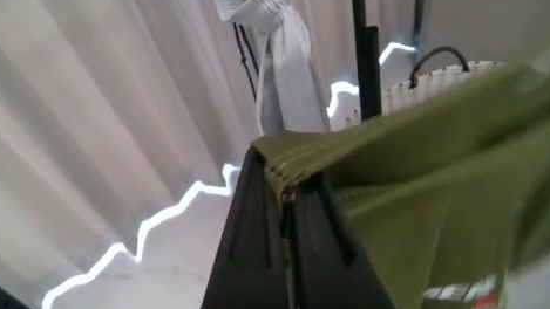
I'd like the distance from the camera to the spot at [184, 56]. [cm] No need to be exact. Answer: 124 cm
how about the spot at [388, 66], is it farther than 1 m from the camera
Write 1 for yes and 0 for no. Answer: 1
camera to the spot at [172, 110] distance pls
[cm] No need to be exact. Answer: 130 cm
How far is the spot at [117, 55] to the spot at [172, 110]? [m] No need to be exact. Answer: 0.27 m
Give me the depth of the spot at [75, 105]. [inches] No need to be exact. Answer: 42 in
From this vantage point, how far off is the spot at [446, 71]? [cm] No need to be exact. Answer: 102 cm
